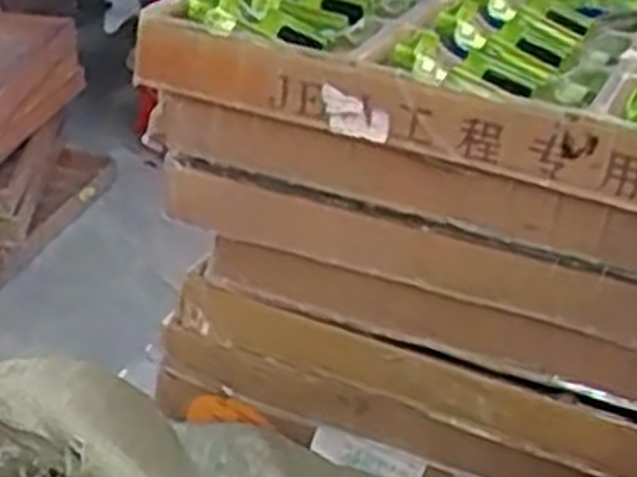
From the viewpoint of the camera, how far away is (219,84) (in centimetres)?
68.4

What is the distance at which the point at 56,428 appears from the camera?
0.631 meters

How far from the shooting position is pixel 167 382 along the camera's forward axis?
850 millimetres

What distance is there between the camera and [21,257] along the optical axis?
181.2 cm

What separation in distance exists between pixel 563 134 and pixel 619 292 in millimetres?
111

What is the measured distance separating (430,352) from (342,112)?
0.186 meters

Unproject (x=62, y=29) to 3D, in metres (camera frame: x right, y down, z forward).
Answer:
(-0.482, -0.389, 1.994)

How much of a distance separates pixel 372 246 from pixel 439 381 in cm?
11.1

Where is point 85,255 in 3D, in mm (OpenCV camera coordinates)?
(-440, 33, 1964)

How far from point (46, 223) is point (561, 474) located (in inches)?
55.49

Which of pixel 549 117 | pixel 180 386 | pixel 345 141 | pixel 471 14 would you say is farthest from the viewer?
pixel 180 386

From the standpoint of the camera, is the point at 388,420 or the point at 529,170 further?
the point at 388,420

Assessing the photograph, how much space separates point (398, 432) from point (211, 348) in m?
0.162

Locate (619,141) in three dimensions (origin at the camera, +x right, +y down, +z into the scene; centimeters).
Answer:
(16.9, -5.4, 59.6)

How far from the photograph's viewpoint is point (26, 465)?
0.639 m

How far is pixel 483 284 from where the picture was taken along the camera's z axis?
0.688 metres

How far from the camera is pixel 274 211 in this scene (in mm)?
729

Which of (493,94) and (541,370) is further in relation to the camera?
(541,370)

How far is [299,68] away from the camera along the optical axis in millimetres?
660

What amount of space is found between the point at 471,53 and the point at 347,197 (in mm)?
130

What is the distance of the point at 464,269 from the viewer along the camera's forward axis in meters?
0.688

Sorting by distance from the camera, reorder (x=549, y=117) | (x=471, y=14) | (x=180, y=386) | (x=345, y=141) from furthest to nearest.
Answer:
(x=180, y=386) > (x=471, y=14) > (x=345, y=141) > (x=549, y=117)

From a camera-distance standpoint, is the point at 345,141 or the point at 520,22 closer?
the point at 345,141
